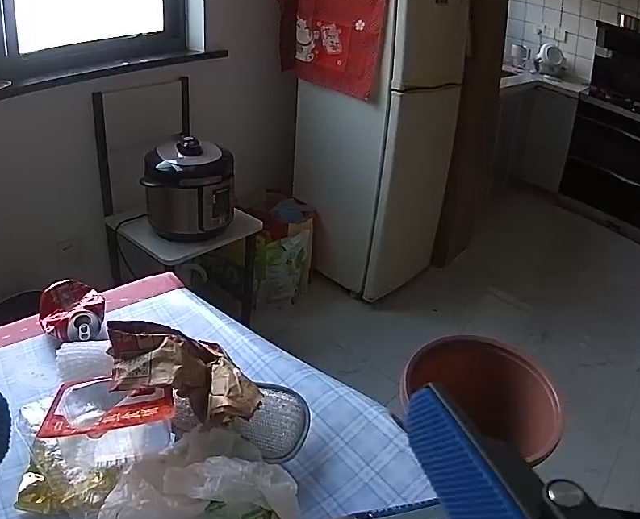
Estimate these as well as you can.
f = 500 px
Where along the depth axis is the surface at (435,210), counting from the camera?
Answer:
Maybe 2.12 metres.
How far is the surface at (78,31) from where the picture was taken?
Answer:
Its depth is about 1.39 metres.
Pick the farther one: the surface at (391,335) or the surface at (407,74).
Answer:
It's the surface at (391,335).
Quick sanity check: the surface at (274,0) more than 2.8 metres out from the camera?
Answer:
No
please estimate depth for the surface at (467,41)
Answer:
The camera is 1.82 metres from the surface at (467,41).
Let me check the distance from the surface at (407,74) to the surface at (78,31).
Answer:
~1.11 metres
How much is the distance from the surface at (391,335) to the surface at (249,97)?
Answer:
The distance is about 1.07 metres.
